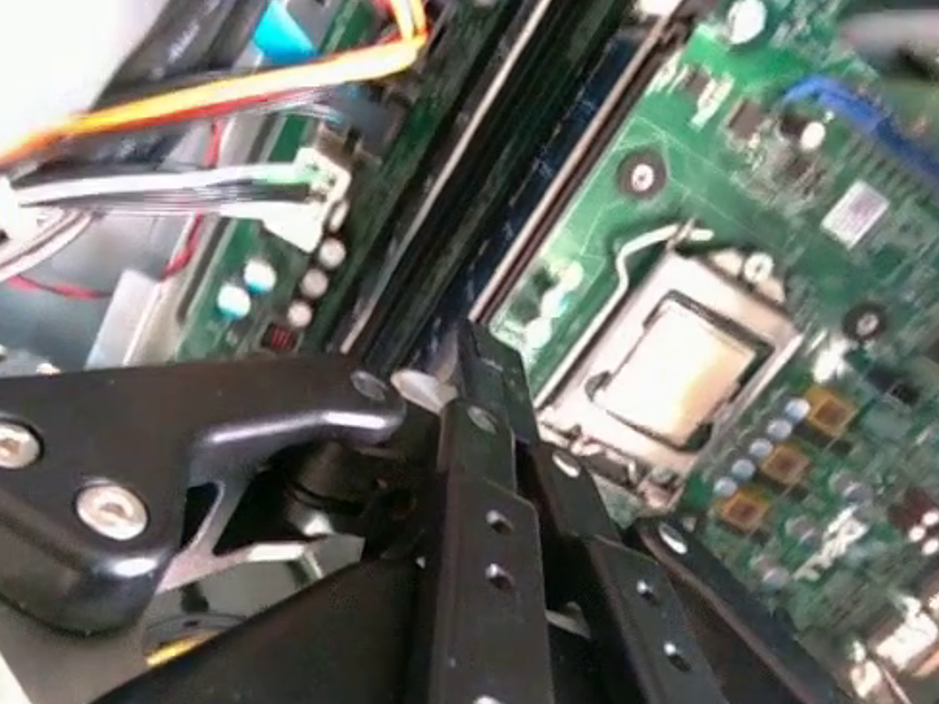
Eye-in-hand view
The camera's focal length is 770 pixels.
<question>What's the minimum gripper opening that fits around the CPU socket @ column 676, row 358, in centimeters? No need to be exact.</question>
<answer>About 6 cm.</answer>
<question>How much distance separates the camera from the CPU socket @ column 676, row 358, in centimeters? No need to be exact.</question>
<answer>About 20 cm.</answer>
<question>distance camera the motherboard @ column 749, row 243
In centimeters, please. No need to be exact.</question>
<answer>About 19 cm.</answer>
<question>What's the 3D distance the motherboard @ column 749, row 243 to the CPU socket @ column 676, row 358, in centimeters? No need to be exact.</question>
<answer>About 3 cm.</answer>
